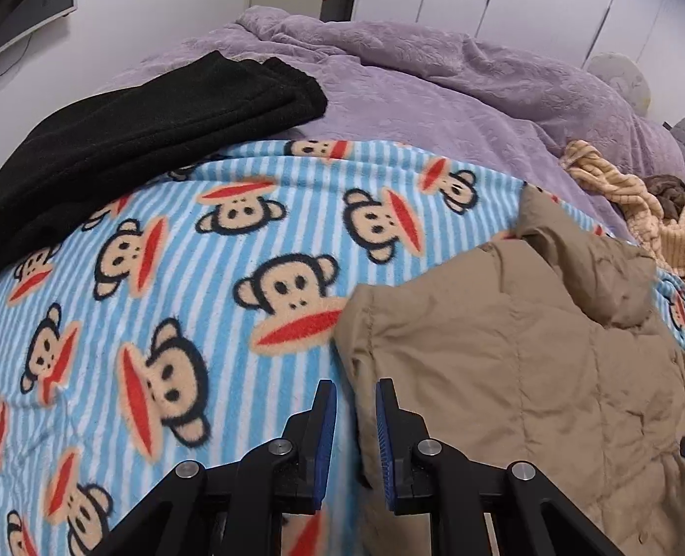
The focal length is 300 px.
I need to know which is nearer the camera, point (x=185, y=197) or point (x=393, y=531). Answer: point (x=393, y=531)
Find the distance between point (x=169, y=249) and the camera. [m] Answer: 0.212 m
Guess how far point (x=360, y=159) is from the lens. [m] Answer: 0.308 m
what is distance of point (x=235, y=331) to the camera
[m] Answer: 0.183 m
Figure out whether point (x=309, y=179) or point (x=150, y=246) is nearer the camera. Answer: point (x=150, y=246)
